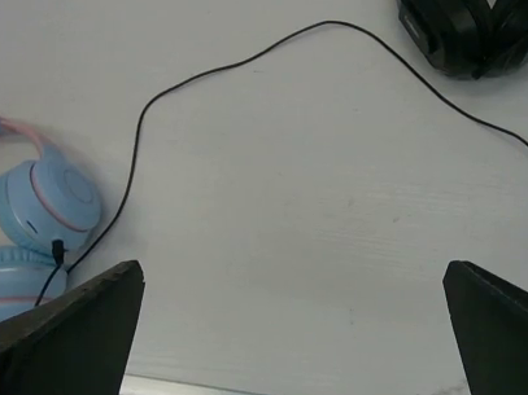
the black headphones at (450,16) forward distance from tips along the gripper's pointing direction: 26 centimetres
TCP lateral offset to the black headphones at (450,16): 12 centimetres right
